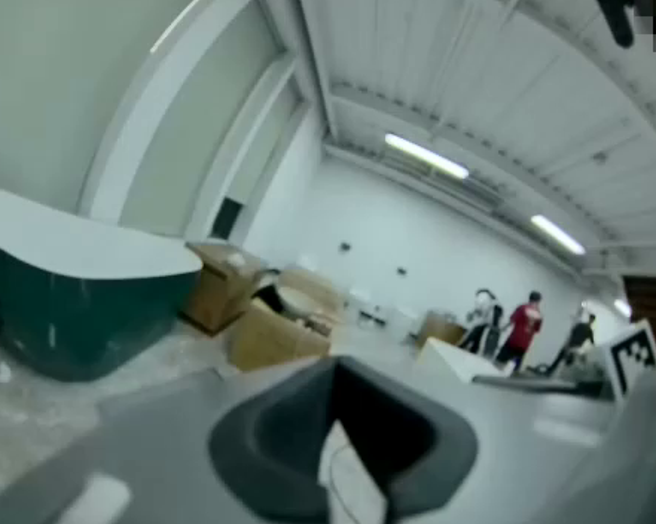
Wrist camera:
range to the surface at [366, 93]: 7.6 feet
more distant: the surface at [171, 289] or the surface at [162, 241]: the surface at [162, 241]
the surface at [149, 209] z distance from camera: 4.6 feet
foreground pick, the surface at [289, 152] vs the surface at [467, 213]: the surface at [289, 152]
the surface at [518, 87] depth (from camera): 4.1 feet
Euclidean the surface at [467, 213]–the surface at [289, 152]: 10.0 feet
